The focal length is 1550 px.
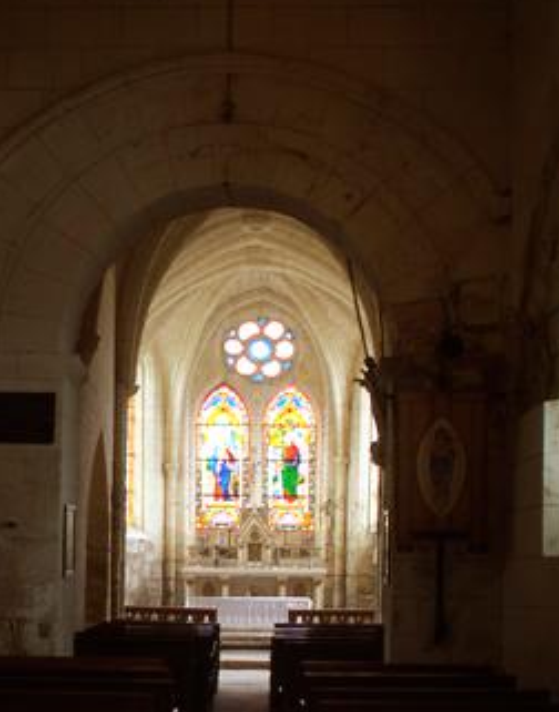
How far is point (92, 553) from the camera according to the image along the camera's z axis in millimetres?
17409

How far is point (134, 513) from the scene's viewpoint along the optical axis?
29.1m

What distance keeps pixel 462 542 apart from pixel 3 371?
3900 millimetres

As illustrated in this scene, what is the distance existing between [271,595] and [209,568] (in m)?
1.32

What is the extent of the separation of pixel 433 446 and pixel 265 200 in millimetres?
2752

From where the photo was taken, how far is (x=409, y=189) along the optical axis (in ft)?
41.6

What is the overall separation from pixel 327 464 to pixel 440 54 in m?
18.8

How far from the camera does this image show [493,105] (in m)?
12.6

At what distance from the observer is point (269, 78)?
12785mm

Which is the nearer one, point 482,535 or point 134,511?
point 482,535

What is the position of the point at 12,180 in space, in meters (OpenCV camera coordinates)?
(-2.15, -1.40, 12.63)

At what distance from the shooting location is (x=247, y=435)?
1250 inches

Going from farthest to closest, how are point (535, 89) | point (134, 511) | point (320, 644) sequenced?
point (134, 511) > point (320, 644) > point (535, 89)

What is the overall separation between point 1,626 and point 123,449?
21.9 feet

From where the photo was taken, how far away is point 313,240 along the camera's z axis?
2533cm

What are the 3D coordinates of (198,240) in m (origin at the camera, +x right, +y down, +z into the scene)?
(-1.31, -1.85, 25.36)

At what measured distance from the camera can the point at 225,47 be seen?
12.8 meters

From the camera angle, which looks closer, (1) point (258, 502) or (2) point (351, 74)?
(2) point (351, 74)

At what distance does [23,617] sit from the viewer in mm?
12178

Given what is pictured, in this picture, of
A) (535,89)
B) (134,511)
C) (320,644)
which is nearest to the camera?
(535,89)

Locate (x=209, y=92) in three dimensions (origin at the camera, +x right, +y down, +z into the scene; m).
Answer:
(-0.57, -2.14, 12.84)

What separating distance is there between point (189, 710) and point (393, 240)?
16.5 feet

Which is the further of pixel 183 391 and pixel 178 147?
pixel 183 391
